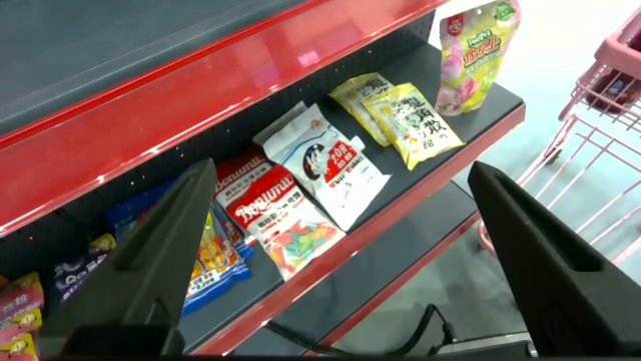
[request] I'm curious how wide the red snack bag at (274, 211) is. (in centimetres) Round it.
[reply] 10 centimetres
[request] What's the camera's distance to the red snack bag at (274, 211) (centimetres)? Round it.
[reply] 55 centimetres
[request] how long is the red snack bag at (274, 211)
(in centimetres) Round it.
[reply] 16 centimetres
